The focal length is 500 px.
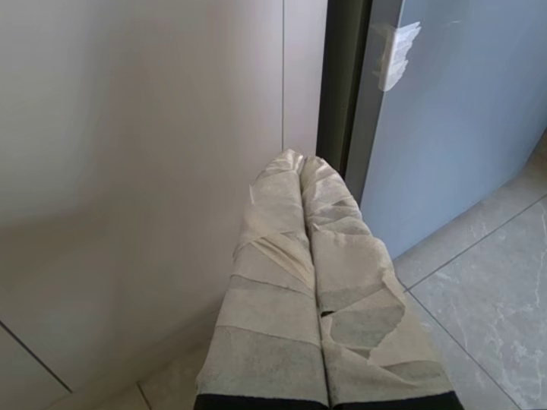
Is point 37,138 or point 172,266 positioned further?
point 172,266

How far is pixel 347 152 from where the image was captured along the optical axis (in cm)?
81.2

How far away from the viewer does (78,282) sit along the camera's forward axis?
0.674m

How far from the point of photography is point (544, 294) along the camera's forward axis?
1.153 m

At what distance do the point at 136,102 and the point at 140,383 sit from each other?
0.693 meters

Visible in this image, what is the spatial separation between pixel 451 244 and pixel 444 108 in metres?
0.523

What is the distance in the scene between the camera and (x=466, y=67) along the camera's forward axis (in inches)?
29.71

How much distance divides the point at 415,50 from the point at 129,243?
461 millimetres

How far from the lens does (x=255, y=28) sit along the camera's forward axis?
57.0cm

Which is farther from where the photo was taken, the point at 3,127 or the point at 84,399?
the point at 84,399

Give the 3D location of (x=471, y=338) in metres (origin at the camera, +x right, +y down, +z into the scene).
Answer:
(0.425, 0.287, 1.090)

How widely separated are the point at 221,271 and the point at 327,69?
403 mm

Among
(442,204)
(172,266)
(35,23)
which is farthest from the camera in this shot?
(442,204)

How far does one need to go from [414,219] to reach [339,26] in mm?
521

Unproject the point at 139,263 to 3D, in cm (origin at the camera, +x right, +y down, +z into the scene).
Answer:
(-20.2, 8.7, 73.8)

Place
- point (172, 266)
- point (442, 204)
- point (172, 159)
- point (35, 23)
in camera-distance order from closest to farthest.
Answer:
point (35, 23)
point (172, 159)
point (172, 266)
point (442, 204)

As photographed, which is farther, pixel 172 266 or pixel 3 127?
pixel 172 266

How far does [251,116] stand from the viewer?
0.669 metres

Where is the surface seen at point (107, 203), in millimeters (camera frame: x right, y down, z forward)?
(-207, -2, 609)

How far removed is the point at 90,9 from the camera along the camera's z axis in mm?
430

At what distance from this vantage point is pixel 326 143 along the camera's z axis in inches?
33.33

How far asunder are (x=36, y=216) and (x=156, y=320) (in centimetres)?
39.4

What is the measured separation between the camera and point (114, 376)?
3.086 feet
